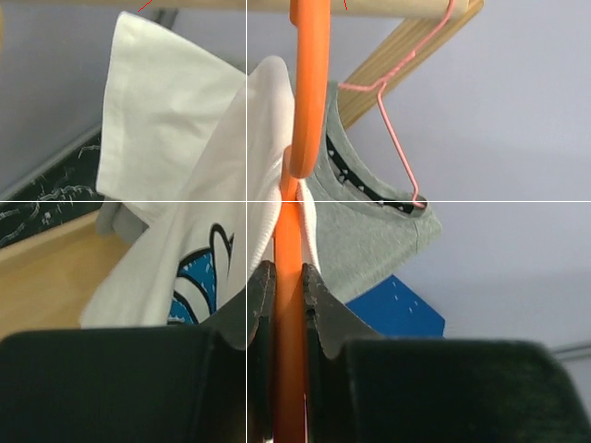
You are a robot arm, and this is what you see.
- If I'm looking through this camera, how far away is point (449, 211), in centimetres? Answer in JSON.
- {"answer_cm": 75.2}
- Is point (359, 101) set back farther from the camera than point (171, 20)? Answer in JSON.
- {"answer": false}
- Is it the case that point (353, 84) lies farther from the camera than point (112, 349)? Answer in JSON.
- {"answer": true}
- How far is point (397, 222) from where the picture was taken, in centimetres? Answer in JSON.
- {"answer_cm": 42.2}
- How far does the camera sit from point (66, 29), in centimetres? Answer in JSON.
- {"answer_cm": 43.5}
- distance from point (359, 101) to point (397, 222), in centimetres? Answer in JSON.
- {"answer_cm": 16.1}
